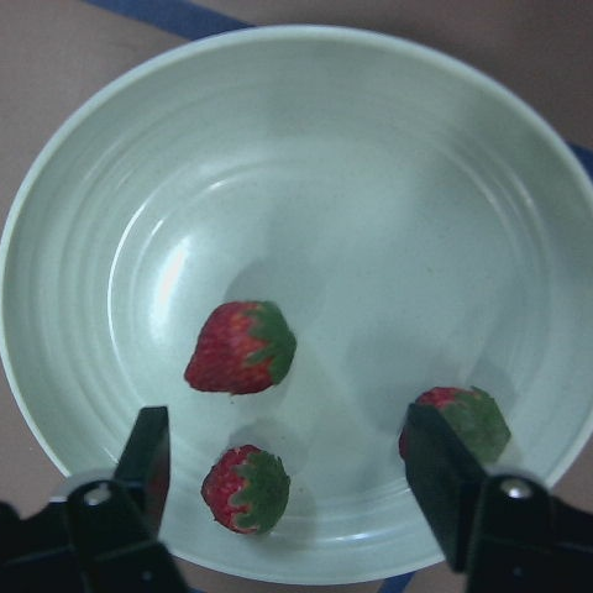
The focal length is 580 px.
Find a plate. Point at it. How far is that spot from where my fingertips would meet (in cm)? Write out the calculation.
Where the fingertips would meet: at (288, 434), depth ≈ 15.9 cm
Plate: at (342, 176), depth ≈ 17.9 cm
Forward = object depth − fingertip depth = 17.9 − 15.9 = 2.0 cm
Right of the fingertips ≈ 1.8 cm
Down from the fingertips ≈ -7.5 cm
Straight-line distance = √(forward² + right² + down²) = √(2.0² + 1.8² + (-7.5)²) = 8.0 cm
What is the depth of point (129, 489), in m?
0.118
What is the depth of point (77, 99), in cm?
18.5
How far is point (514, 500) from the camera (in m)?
0.107
